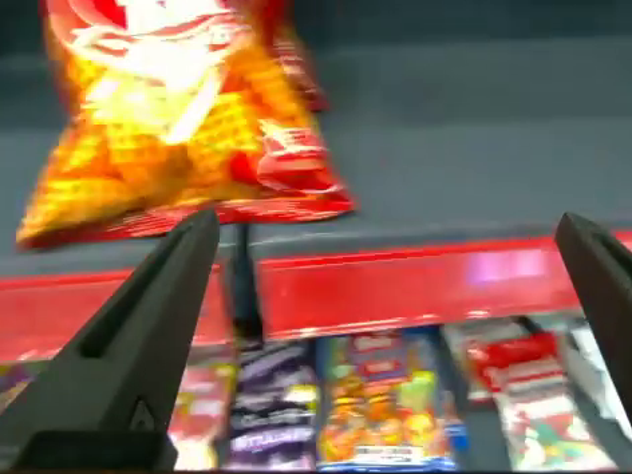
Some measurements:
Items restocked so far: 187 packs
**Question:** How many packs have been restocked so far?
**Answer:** 187 packs have been restocked so far.

**Question:** Depth reading at the spot at <288, 324> in mm?
**Answer:** 227

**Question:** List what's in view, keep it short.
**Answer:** Snack bag, grey shelf, red edge strip, colorful packets, gripper fingers

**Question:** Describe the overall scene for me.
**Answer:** It looks like a store-style shelf seen from a wrist or hand-held camera, with a shiny red and orange snack bag on a dark grey surface. A red strip runs along the shelf's front edge, and a row of colorful packets sits below it. The image is fairly blurry, and dark gripper fingers show at both sides.

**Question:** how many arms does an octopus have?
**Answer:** An octopus has eight arms.

**Question:** How much is the distance from the red snack bag near <172, 117> to the spot at <422, 64> in mm?
**Answer:** 280

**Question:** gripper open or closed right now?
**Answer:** Open

